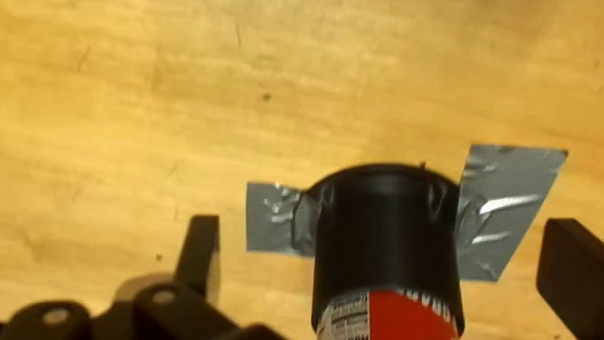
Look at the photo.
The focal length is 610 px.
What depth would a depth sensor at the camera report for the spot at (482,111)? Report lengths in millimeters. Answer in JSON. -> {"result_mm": 298}
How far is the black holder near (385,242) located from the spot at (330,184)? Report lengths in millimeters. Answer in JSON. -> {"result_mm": 47}
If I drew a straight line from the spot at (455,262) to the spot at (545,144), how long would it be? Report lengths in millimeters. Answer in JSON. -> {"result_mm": 77}
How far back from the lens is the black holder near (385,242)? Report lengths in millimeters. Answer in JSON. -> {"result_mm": 311}
